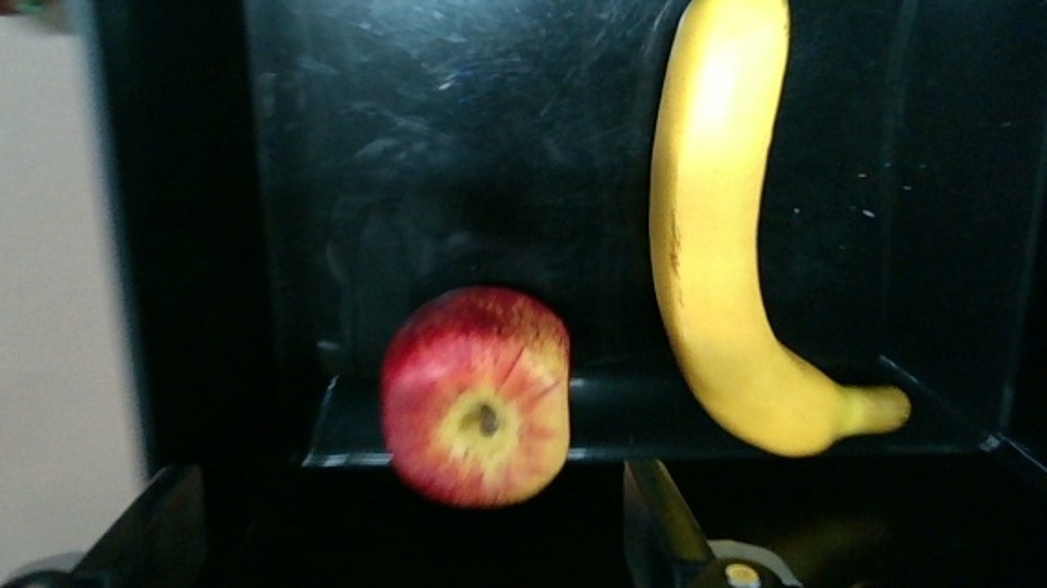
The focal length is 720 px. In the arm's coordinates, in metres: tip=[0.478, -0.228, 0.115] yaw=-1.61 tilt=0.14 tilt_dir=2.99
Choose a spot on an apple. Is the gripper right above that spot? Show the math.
Apple: pixel (478, 399)
Going straight down, the gripper lands at: (432, 367)
Error right in the picture ≈ 0.013 m
Error up in the picture ≈ -0.009 m
Picture right, in the arm's axes = (cos(yaw), sin(yaw)) = (cos(-1.61), sin(-1.61)) = (-0.039, -0.999)
Picture up, in the arm's axes = (-sin(yaw), cos(yaw)) = (0.999, -0.039)
Move = error right × picture right + error up × picture up = 0.013 × (-0.039, -0.999) + (-0.009) × (0.999, -0.039) = (-0.009, -0.013) m
New position = tip + move = (0.478, -0.228) + (-0.009, -0.013) = (0.469, -0.241) m
Length of the move = √((-0.009)² + (-0.013)²) = 0.016 m
Lined up (within 0.02 m)? 0.016 < 0.02, so yes
